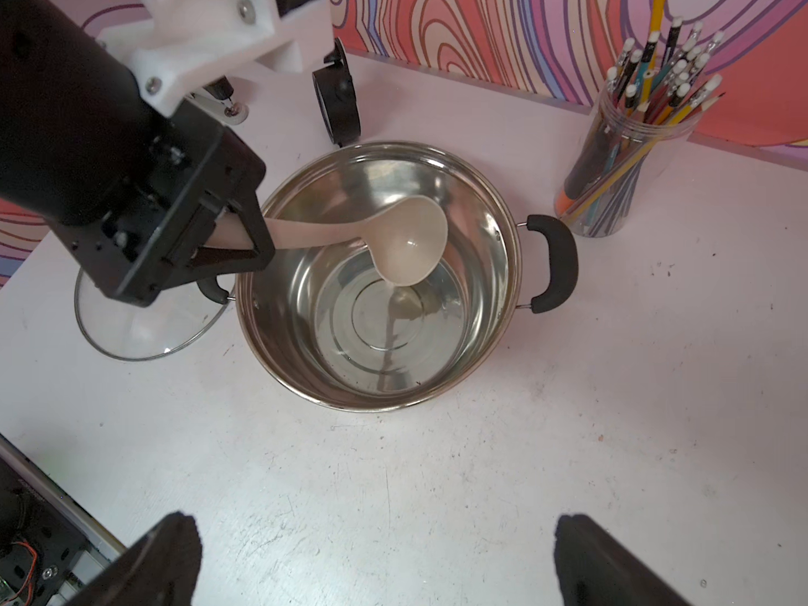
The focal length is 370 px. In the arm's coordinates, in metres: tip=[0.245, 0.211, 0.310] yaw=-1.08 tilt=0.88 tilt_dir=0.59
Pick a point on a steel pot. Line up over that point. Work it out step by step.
Steel pot: at (366, 345)
Spot straight below the gripper: (420, 510)
Offset right in the image ≈ -0.059 m
Offset up in the image ≈ 0.168 m
Image right, in the arm's axes = (cos(yaw), sin(yaw)) = (cos(-1.08), sin(-1.08)) = (0.471, -0.882)
Image up, in the arm's axes = (-sin(yaw), cos(yaw)) = (0.882, 0.471)
Move = offset right × image right + offset up × image up = -0.059 × (0.471, -0.882) + 0.168 × (0.882, 0.471) = (0.120, 0.131) m
New position = tip + move = (0.245, 0.211) + (0.120, 0.131) = (0.365, 0.342) m
Distance to move = √(0.120² + 0.131²) = 0.178 m
Lined up before moving (within 0.02 m)? 0.178 ≥ 0.02, so no
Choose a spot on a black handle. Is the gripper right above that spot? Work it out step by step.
Black handle: at (547, 224)
Spot straight below the gripper: (420, 510)
Offset right in the image ≈ 0.122 m
Offset up in the image ≈ 0.215 m
Image right, in the arm's axes = (cos(yaw), sin(yaw)) = (cos(-1.08), sin(-1.08)) = (0.471, -0.882)
Image up, in the arm's axes = (-sin(yaw), cos(yaw)) = (0.882, 0.471)
Move = offset right × image right + offset up × image up = 0.122 × (0.471, -0.882) + 0.215 × (0.882, 0.471) = (0.247, -0.006) m
New position = tip + move = (0.245, 0.211) + (0.247, -0.006) = (0.492, 0.205) m
Distance to move = √(0.247² + (-0.006)²) = 0.247 m
Lined up (within 0.02 m)? 0.247 ≥ 0.02, so no
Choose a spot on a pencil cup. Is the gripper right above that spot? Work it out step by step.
Pencil cup: at (620, 139)
Spot straight below the gripper: (420, 510)
Offset right in the image ≈ 0.196 m
Offset up in the image ≈ 0.290 m
Image right, in the arm's axes = (cos(yaw), sin(yaw)) = (cos(-1.08), sin(-1.08)) = (0.471, -0.882)
Image up, in the arm's axes = (-sin(yaw), cos(yaw)) = (0.882, 0.471)
Move = offset right × image right + offset up × image up = 0.196 × (0.471, -0.882) + 0.290 × (0.882, 0.471) = (0.348, -0.036) m
New position = tip + move = (0.245, 0.211) + (0.348, -0.036) = (0.593, 0.175) m
Distance to move = √(0.348² + (-0.036)²) = 0.350 m
Lined up (within 0.02 m)? 0.350 ≥ 0.02, so no
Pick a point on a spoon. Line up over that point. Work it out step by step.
Spoon: at (403, 234)
Spot straight below the gripper: (420, 510)
Offset right in the image ≈ -0.008 m
Offset up in the image ≈ 0.257 m
Image right, in the arm's axes = (cos(yaw), sin(yaw)) = (cos(-1.08), sin(-1.08)) = (0.471, -0.882)
Image up, in the arm's axes = (-sin(yaw), cos(yaw)) = (0.882, 0.471)
Move = offset right × image right + offset up × image up = -0.008 × (0.471, -0.882) + 0.257 × (0.882, 0.471) = (0.223, 0.128) m
New position = tip + move = (0.245, 0.211) + (0.223, 0.128) = (0.468, 0.339) m
Distance to move = √(0.223² + 0.128²) = 0.257 m
Lined up before moving (within 0.02 m)? 0.257 ≥ 0.02, so no
